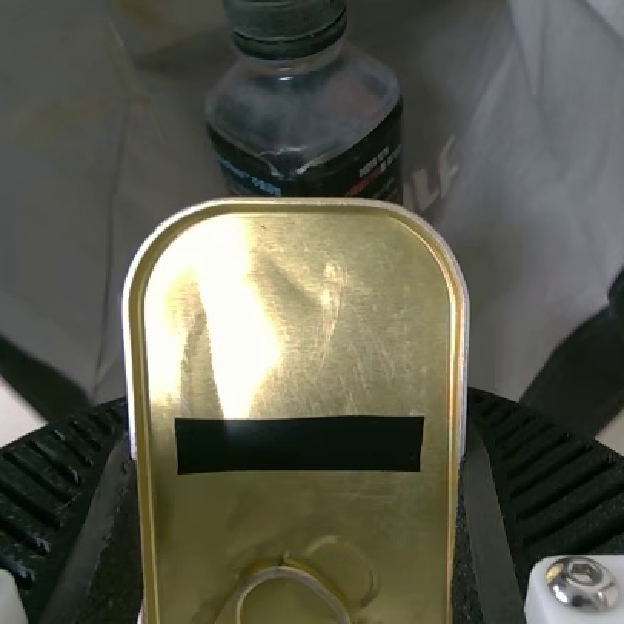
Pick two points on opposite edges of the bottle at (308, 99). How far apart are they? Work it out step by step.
Real size: about 7.2 cm
Endpoints: (206, 99), (401, 99)
Size in the image = 401 - 206 = 195 px
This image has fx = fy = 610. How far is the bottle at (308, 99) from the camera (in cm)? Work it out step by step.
Distance = focal length * real size / size in the image = 610 * 7.2 / 195 = 22.5 cm
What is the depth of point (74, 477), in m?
0.090
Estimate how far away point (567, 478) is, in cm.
8.8
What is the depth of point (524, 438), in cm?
9.9
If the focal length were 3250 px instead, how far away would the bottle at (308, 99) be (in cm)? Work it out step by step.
Distance = focal length * real size / size in the image = 3250 * 7.2 / 195 = 120.0 cm
